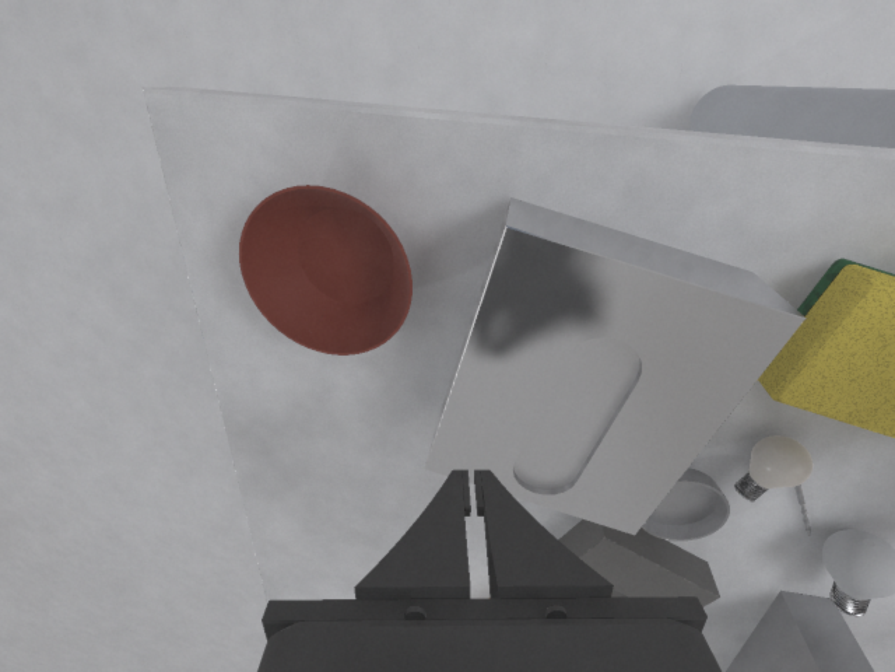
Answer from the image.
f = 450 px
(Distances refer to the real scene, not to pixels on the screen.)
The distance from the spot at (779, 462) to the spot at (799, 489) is 4.8 cm.
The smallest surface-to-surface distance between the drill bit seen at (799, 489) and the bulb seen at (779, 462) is 1.5 cm.
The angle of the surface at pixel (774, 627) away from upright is 0°.
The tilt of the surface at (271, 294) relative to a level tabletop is 63°.
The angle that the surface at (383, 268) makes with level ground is 0°.
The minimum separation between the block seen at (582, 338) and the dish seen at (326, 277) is 2.8 cm.
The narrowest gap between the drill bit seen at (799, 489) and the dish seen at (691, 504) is 3.6 cm.
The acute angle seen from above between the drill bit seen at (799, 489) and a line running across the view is 63°.
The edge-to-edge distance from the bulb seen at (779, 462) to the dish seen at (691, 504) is 0.7 cm.
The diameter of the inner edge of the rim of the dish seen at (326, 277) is 7.8 cm.
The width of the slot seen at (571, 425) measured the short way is 3.1 cm.
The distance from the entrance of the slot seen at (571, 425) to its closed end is 0.4 cm.
